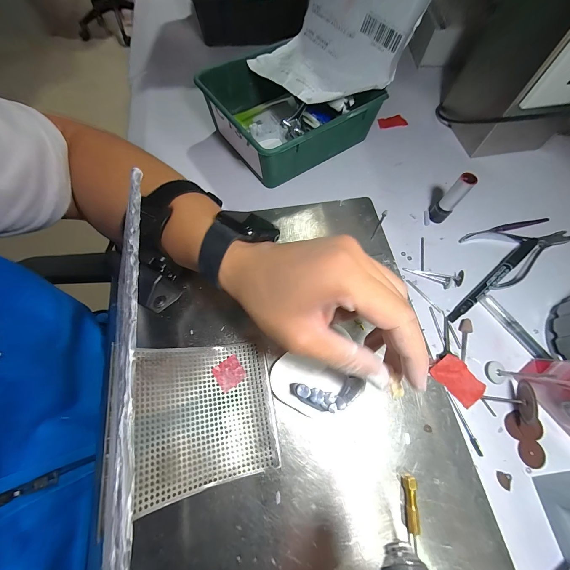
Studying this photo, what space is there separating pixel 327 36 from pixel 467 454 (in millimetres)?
440

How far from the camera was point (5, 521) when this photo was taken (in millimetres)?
181

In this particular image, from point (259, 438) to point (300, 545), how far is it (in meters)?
0.074

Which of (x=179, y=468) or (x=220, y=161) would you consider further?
(x=220, y=161)

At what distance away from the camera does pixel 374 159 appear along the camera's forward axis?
33.5 centimetres

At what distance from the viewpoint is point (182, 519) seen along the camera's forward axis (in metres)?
0.191

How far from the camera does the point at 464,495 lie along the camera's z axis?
201 mm

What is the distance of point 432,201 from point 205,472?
350 mm

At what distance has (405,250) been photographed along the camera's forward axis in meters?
0.288

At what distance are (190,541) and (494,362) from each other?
28.3 centimetres

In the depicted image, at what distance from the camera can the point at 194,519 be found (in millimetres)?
191

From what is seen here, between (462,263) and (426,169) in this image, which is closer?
(462,263)

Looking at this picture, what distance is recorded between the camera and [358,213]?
309 mm

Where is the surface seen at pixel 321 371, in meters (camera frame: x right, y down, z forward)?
(0.032, 0.075, 0.227)

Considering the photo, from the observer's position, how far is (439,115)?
1.213ft

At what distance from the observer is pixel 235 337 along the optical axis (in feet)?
0.809

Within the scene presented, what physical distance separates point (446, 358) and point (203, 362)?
20.7 centimetres

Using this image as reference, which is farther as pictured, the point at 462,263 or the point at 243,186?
the point at 243,186

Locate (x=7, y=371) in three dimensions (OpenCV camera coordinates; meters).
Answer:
(-0.187, 0.058, 0.178)

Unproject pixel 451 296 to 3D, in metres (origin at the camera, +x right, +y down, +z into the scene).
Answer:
(0.168, 0.012, 0.267)

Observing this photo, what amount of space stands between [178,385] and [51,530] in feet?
0.474

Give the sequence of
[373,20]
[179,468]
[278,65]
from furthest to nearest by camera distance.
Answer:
[278,65], [373,20], [179,468]

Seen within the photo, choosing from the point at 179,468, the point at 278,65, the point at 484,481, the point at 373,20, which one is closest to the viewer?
the point at 179,468
